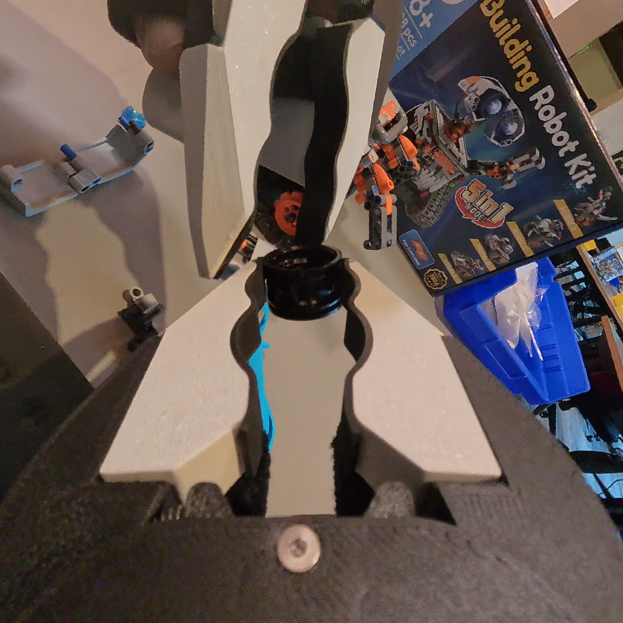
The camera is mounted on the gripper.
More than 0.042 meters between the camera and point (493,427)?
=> yep
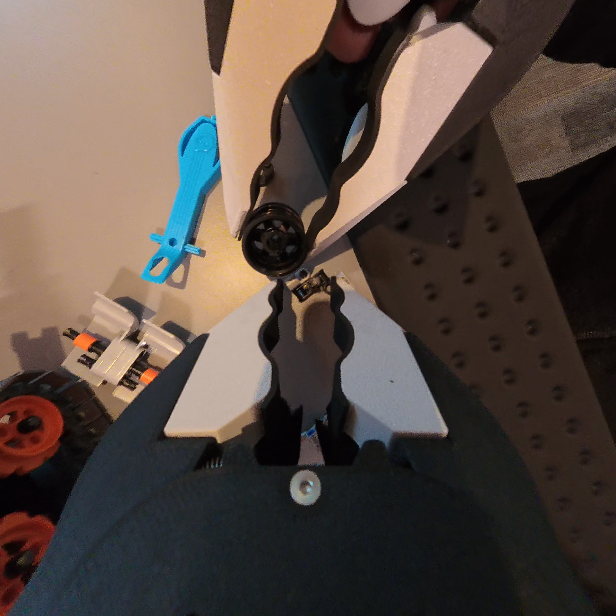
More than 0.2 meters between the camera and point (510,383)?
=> nope
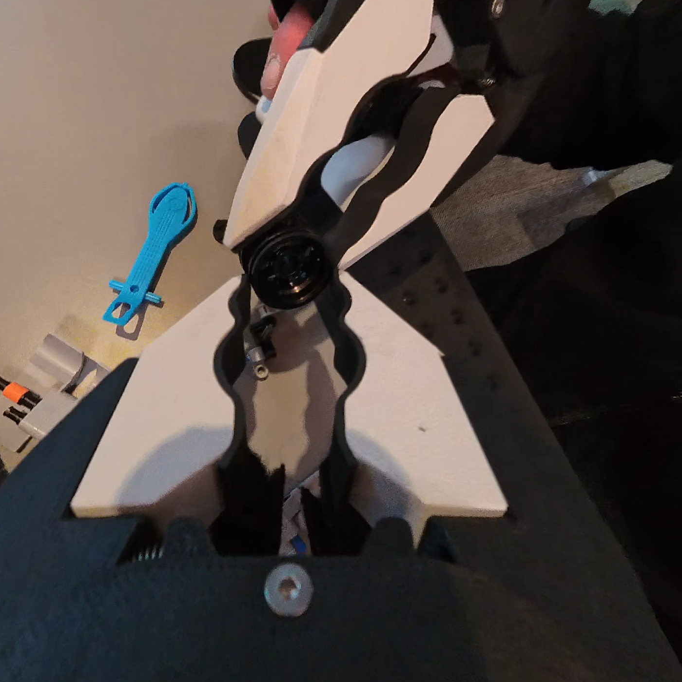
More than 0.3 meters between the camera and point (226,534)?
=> nope
